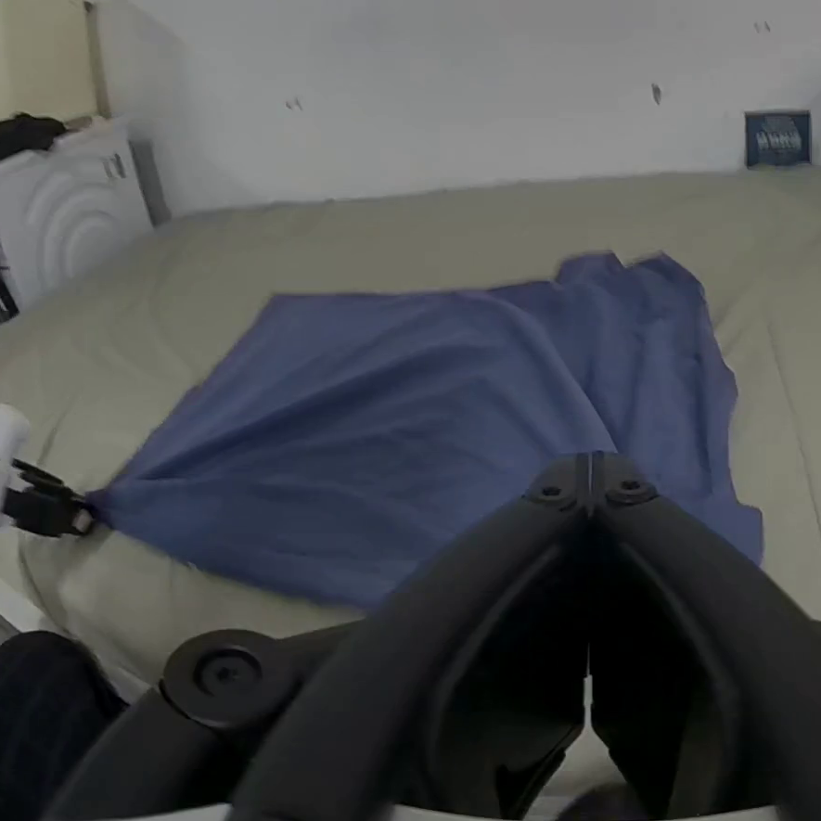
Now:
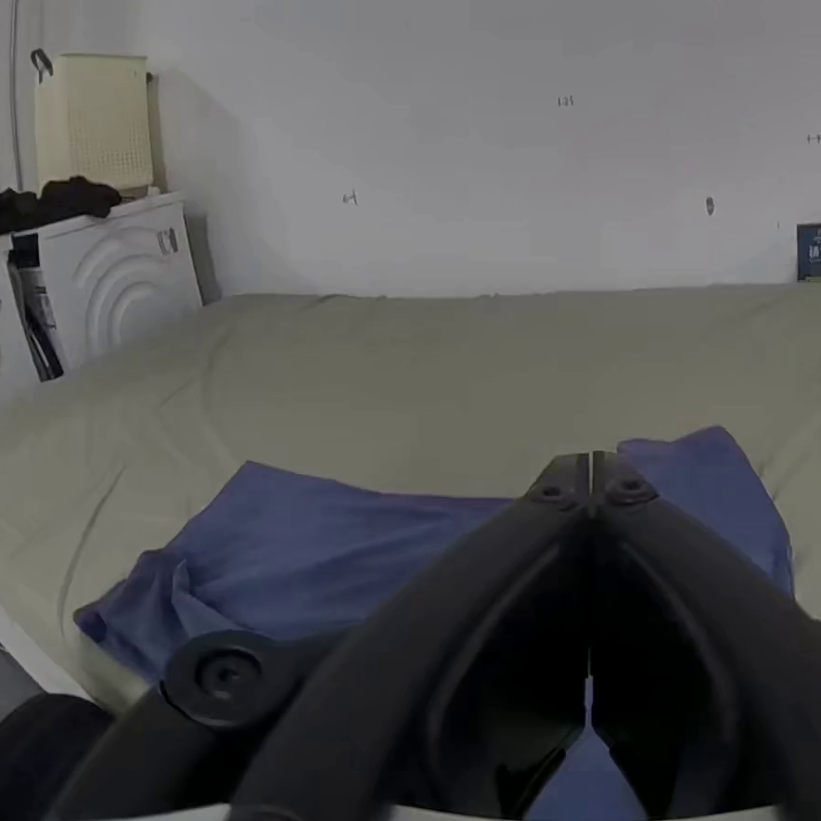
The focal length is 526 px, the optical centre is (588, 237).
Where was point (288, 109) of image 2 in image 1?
[227, 20]
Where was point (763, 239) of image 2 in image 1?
[709, 128]
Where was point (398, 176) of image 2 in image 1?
[341, 78]
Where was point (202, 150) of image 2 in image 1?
[144, 73]
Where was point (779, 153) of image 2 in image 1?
[727, 42]
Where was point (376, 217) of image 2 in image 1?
[320, 122]
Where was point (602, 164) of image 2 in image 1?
[547, 55]
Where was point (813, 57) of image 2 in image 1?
out of view
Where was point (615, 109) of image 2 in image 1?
out of view
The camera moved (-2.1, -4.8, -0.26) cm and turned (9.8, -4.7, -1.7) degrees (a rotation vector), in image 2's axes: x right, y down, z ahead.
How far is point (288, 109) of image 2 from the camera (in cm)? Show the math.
Match in image 1: (227, 20)
Lens distortion: too large to triangulate
Depth ~ 137.8 cm
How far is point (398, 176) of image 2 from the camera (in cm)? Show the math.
Match in image 1: (341, 78)
Lens distortion: too large to triangulate
Depth ~ 137.6 cm
